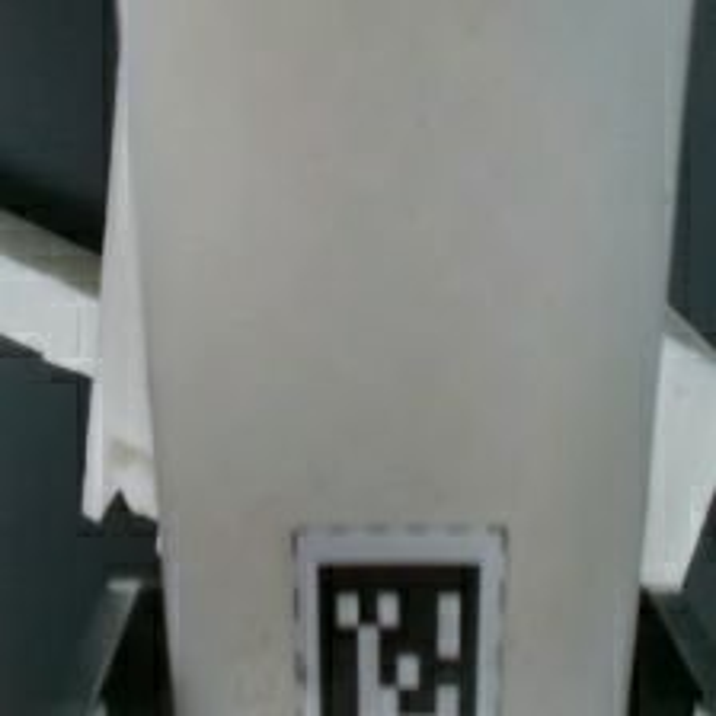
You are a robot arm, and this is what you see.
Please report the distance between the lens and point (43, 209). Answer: 0.238m
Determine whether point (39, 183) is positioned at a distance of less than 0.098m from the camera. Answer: No
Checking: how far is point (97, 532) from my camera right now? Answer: 0.267m
